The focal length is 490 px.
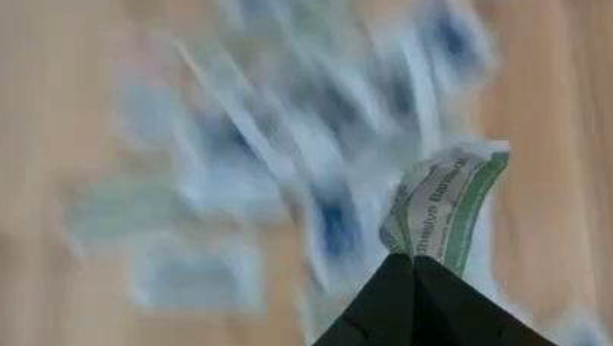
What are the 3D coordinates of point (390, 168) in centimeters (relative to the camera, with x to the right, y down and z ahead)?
(4.1, -0.2, 23.3)

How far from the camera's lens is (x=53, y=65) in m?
0.29

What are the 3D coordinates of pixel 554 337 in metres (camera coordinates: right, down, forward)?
(0.108, 0.072, 0.199)

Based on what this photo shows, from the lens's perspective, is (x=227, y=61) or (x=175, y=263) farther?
(x=227, y=61)

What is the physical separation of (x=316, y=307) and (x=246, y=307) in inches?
1.29

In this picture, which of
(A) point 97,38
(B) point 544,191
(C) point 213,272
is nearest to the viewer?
(B) point 544,191

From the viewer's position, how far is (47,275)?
25.4 cm

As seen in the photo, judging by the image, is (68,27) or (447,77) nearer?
(447,77)

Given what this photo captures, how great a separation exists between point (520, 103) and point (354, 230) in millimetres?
102

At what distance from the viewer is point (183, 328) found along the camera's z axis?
0.767 ft

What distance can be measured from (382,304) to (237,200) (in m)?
0.17

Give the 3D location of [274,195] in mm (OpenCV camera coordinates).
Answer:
(-15, 11, 238)

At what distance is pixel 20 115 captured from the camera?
0.28 m

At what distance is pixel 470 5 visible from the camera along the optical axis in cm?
24.8

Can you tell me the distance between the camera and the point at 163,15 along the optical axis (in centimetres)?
28.1

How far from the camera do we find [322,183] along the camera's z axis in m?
0.24

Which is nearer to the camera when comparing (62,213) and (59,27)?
(62,213)

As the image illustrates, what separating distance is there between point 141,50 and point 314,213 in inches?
5.21

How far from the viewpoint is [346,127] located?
24.1 cm

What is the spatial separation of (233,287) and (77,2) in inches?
7.33

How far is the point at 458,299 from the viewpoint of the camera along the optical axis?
0.08 m

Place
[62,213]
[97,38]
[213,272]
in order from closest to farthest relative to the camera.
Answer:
[213,272], [62,213], [97,38]

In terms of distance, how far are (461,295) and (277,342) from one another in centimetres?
15.8
